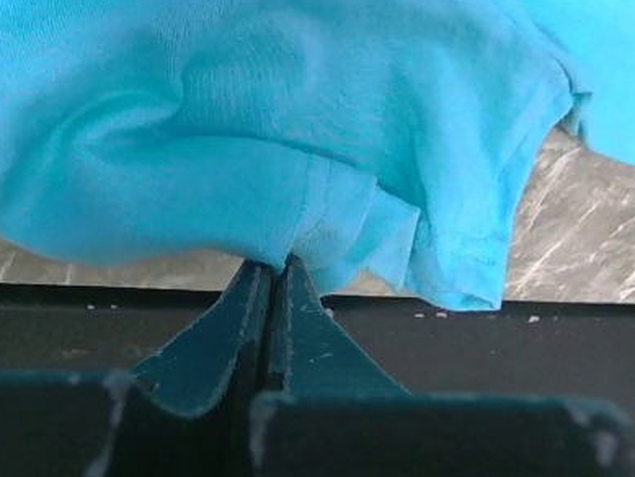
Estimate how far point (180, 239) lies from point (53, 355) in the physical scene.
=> 6 cm
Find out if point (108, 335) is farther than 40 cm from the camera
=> no
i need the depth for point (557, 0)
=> 19 cm
